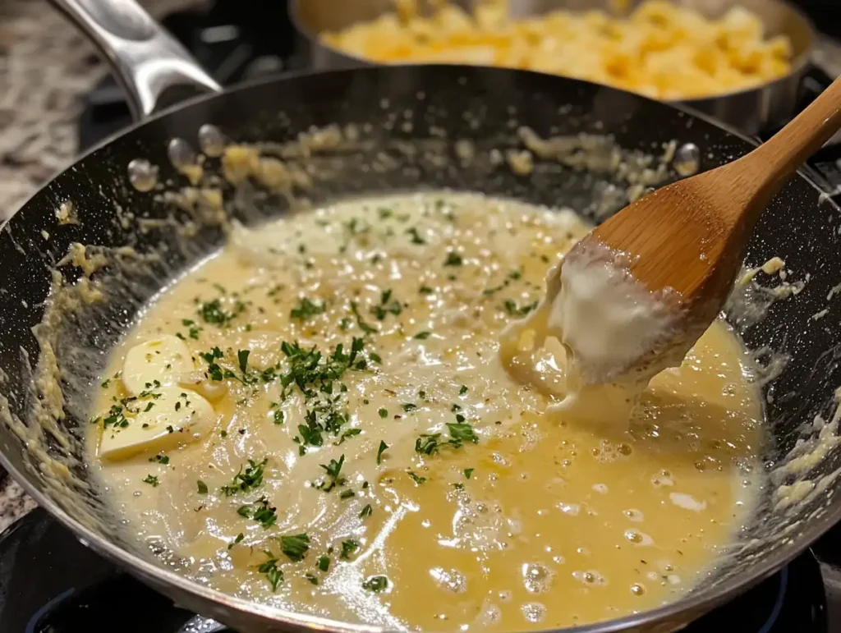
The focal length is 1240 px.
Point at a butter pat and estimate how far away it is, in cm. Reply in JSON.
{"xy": [159, 424], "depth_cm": 38.9}
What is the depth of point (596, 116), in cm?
48.3
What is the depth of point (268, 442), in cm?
39.2
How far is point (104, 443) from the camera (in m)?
0.39
